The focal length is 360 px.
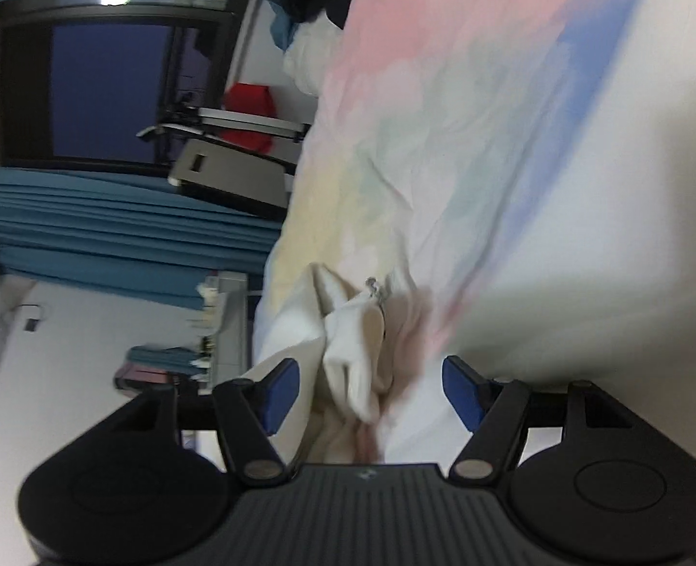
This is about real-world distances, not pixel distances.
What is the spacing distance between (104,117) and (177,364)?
1.45 metres

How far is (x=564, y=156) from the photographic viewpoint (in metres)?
0.14

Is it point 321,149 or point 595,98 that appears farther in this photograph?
point 321,149

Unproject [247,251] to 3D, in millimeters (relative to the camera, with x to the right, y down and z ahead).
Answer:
(-574, -178, 2011)

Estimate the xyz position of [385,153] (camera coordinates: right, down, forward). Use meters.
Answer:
(0.031, -0.110, 0.294)

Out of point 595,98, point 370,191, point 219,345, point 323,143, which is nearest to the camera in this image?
point 595,98

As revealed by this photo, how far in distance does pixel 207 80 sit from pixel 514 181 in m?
1.68

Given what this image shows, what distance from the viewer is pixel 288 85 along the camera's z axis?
1394 millimetres

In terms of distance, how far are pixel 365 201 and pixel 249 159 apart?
0.99 meters

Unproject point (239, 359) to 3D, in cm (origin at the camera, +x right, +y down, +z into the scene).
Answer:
(-52.3, 36.3, 165.8)

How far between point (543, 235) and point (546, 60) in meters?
0.10

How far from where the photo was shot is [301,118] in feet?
4.97

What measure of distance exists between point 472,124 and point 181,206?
5.921 ft

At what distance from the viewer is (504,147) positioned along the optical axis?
0.18 m

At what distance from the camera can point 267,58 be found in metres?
1.29

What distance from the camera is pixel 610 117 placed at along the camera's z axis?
0.363ft

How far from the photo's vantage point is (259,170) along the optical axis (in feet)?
3.77

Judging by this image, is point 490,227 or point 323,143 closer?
point 490,227

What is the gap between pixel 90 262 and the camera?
1.84m

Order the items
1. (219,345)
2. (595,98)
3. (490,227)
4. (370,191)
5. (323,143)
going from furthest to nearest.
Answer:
(219,345)
(323,143)
(370,191)
(490,227)
(595,98)

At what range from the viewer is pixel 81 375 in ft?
5.26

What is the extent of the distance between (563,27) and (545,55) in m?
0.02

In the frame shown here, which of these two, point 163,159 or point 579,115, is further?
point 163,159
